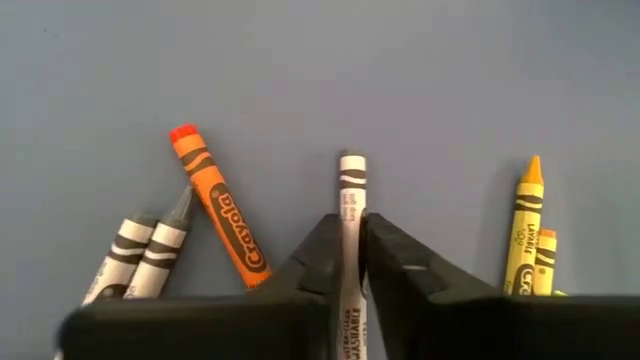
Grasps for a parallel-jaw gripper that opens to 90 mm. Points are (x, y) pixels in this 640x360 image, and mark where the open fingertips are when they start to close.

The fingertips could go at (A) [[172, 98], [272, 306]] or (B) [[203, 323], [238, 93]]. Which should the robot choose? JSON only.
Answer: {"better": "A", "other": "slips"}

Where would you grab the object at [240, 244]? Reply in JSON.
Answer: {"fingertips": [[171, 109], [271, 294]]}

